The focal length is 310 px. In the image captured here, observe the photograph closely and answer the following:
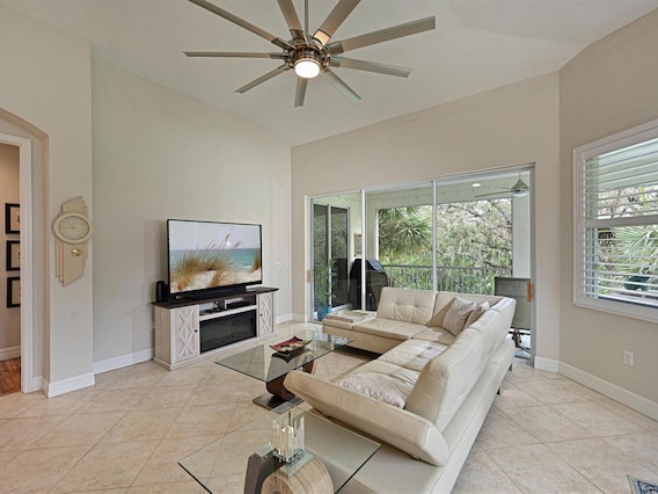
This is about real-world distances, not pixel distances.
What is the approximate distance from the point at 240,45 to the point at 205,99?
4.76 ft

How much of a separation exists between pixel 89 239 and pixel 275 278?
115 inches

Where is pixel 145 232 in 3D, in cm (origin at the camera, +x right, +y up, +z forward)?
(-229, 18, 386)

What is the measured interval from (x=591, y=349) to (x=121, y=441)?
168 inches

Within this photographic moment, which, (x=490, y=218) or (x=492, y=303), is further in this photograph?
(x=490, y=218)

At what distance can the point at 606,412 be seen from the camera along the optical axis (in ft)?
8.47

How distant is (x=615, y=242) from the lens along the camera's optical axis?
285 cm

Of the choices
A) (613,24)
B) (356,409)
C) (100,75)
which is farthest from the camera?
(100,75)

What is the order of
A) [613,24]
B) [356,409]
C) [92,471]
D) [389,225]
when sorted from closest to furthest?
[356,409] → [92,471] → [613,24] → [389,225]

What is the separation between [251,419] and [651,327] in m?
3.45

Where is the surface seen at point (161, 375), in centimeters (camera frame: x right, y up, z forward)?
(-184, -141, 341)

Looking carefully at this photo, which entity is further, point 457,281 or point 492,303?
point 457,281

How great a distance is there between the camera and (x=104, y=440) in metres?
2.29

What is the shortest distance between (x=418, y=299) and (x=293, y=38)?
3118 mm

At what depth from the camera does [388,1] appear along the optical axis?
254 centimetres

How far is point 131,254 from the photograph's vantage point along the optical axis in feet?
12.3

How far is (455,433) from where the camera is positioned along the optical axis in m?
1.57

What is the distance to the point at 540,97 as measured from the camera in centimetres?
347

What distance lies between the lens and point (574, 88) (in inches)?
126

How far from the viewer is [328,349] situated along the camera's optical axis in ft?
9.88

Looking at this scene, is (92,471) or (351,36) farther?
(351,36)

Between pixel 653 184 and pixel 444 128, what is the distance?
230cm

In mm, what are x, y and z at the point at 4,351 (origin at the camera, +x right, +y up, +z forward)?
(-4011, -1296, 3856)
